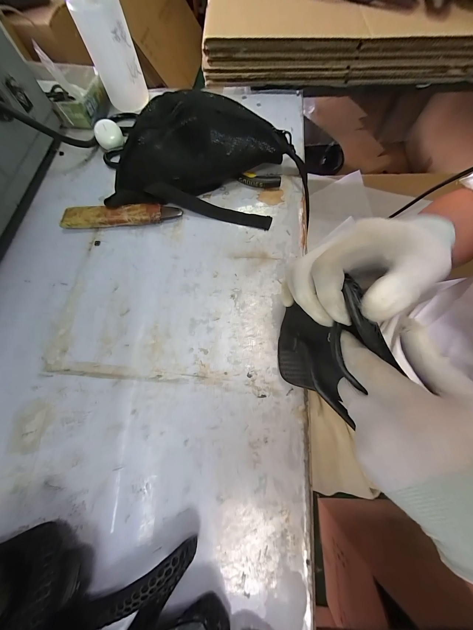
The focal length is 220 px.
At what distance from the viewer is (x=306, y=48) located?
41.1 centimetres

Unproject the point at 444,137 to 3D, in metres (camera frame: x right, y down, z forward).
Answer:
(0.786, -0.673, 0.836)

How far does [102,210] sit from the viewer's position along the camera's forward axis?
353 mm

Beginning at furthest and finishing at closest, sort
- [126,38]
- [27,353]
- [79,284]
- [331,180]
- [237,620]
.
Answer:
[331,180]
[126,38]
[79,284]
[27,353]
[237,620]

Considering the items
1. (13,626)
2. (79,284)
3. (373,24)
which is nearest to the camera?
(13,626)

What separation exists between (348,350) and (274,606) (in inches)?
9.87

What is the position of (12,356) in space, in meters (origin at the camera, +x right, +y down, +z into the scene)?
(-0.291, 0.053, 0.287)

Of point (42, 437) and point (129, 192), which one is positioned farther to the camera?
point (129, 192)

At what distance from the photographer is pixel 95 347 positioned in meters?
0.291

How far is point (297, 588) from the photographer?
208 mm

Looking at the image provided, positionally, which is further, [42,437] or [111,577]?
[42,437]

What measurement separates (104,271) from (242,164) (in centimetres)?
27.4

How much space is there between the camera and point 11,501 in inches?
9.29

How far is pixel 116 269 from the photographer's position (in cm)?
33.1

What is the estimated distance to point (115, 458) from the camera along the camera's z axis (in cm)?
24.6

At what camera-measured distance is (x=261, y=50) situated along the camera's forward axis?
414mm

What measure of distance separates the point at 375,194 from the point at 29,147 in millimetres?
930

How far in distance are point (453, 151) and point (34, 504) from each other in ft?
4.736

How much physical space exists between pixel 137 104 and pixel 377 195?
0.764 meters

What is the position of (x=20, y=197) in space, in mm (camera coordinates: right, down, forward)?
(-349, -189, 356)

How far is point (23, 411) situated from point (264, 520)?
0.304m

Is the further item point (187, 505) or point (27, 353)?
point (27, 353)

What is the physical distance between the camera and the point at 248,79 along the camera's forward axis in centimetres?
44.9
